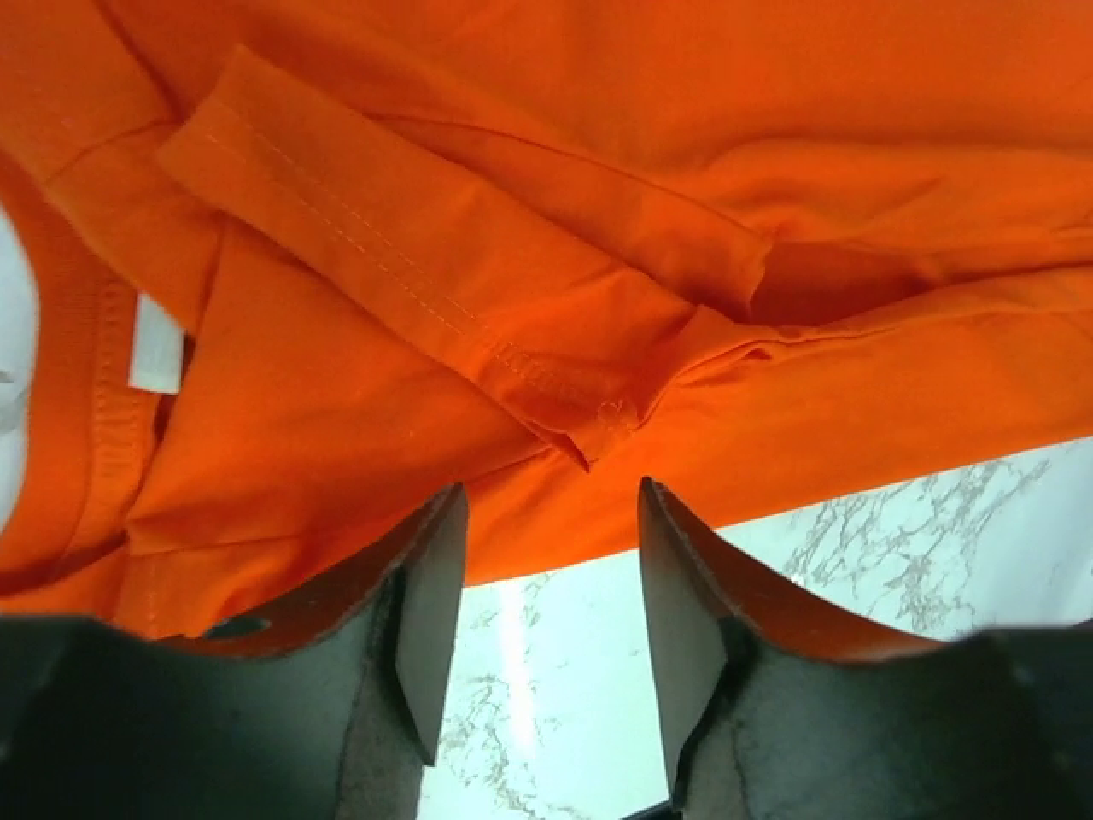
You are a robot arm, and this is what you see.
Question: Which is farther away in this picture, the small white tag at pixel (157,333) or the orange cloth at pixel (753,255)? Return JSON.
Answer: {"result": "orange cloth"}

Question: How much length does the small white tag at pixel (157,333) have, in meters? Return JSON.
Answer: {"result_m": 0.022}

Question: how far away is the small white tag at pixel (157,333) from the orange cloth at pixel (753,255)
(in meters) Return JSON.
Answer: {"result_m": 0.183}

